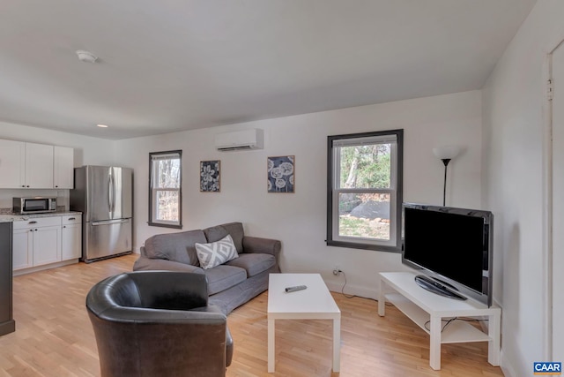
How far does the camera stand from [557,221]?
1252 millimetres

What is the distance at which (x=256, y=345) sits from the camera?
222cm

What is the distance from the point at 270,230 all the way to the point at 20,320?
285 centimetres

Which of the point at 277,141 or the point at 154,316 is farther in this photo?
the point at 277,141

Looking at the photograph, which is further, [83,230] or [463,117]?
[83,230]

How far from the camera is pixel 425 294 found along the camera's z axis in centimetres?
220

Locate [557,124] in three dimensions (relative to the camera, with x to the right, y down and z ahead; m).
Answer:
(1.37, -0.32, 1.27)

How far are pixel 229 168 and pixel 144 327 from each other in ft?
10.2

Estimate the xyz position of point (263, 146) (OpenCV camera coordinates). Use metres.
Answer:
(-0.27, -0.64, 3.87)

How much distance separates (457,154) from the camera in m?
2.61

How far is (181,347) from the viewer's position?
1.28 m

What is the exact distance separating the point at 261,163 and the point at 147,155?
2607 millimetres

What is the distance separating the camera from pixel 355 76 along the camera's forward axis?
2371 millimetres

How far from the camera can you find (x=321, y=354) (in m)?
2.09

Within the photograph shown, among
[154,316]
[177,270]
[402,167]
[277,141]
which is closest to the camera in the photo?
[154,316]

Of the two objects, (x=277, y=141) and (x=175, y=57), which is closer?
(x=175, y=57)

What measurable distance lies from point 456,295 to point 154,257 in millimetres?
2897

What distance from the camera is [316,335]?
2.38 m

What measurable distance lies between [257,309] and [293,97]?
2.42 metres

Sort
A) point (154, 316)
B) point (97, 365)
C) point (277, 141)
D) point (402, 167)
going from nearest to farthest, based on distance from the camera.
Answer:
point (154, 316) → point (97, 365) → point (402, 167) → point (277, 141)

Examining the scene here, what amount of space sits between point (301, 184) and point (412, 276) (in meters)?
1.72

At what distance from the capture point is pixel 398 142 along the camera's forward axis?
3.00 m

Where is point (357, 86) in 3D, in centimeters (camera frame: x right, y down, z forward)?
(76, -103, 259)
